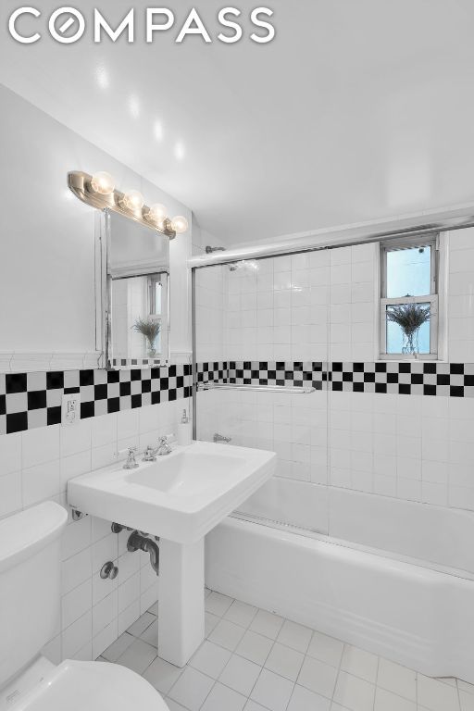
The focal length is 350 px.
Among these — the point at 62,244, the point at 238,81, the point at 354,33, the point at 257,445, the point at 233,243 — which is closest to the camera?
the point at 354,33

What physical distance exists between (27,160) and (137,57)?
52 centimetres

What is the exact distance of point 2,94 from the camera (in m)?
1.15

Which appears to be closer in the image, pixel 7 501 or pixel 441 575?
pixel 7 501

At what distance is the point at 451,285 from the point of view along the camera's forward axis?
7.03ft

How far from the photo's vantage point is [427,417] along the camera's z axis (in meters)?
2.21

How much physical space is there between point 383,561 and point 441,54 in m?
1.87

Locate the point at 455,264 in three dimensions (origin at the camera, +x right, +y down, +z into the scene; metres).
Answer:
(1.35, -0.56, 2.13)

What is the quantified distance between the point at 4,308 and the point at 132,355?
569 millimetres

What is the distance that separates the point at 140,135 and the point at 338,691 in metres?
2.35

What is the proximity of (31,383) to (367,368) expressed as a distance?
1958 millimetres

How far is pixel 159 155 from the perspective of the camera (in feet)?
5.16

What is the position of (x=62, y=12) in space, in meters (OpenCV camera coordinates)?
(-0.47, -0.93, 0.94)

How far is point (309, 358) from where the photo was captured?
7.39ft

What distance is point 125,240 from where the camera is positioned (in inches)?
62.7

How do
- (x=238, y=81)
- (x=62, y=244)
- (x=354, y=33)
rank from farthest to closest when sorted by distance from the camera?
(x=62, y=244) > (x=238, y=81) > (x=354, y=33)

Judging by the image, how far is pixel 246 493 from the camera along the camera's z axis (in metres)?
1.42

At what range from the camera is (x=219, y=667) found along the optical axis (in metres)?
1.44

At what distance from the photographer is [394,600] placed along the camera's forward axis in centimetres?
146

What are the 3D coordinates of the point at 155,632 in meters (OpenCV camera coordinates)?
(-0.38, 1.30, 1.62)

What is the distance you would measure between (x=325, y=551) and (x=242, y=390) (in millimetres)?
1027

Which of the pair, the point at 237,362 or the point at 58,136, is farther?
the point at 237,362

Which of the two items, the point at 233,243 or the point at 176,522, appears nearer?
the point at 176,522
